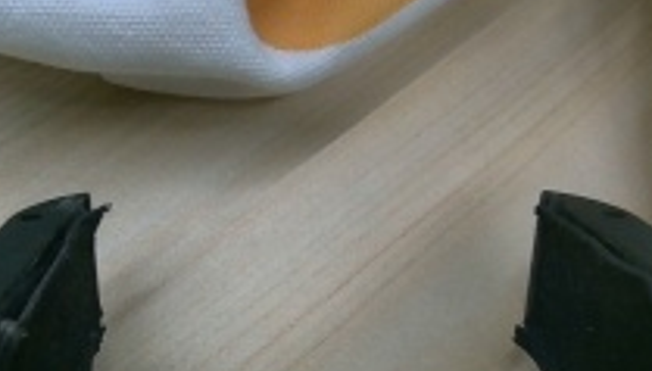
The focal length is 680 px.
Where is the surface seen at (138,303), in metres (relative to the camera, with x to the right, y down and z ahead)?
(-0.031, 0.020, 0.110)

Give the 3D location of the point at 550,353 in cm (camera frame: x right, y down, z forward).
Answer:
(2.9, 2.2, 9.3)

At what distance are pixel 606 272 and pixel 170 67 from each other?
67 millimetres

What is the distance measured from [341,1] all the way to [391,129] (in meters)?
0.026

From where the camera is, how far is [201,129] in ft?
0.407

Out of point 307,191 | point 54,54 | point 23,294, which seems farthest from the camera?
point 307,191

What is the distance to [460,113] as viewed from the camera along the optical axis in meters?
0.131

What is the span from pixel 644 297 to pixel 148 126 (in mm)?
86

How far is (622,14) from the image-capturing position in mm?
144

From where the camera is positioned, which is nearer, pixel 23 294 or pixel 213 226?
pixel 23 294

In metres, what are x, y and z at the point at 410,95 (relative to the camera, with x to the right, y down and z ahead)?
(0.016, -0.017, 0.131)

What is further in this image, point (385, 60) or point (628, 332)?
point (385, 60)

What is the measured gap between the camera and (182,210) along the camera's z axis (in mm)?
118

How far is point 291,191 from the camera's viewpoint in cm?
12.1

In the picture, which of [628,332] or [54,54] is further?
[54,54]

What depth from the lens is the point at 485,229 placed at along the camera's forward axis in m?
0.122

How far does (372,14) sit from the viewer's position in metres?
0.115

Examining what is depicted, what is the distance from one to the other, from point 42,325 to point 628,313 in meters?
0.063

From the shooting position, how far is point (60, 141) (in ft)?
0.394

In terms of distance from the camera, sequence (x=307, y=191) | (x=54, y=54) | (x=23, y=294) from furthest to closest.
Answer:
1. (x=307, y=191)
2. (x=54, y=54)
3. (x=23, y=294)

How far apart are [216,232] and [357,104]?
0.036 meters

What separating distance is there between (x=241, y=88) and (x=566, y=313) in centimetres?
5.9

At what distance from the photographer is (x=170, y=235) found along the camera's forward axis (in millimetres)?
116
